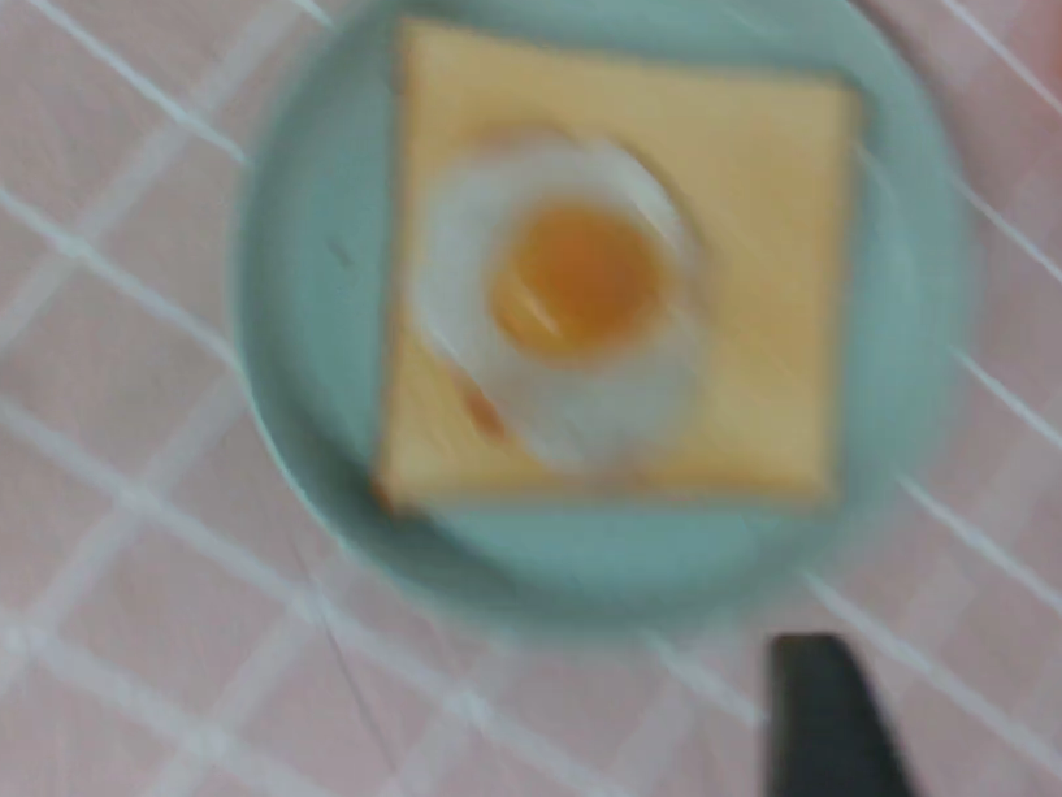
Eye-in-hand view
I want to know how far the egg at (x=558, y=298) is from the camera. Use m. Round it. approximately 0.27m
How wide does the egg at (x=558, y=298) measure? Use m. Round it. approximately 0.07m
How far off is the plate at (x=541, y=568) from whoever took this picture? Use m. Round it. approximately 0.31m
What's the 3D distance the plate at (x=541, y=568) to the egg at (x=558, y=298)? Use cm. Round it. approximately 8cm
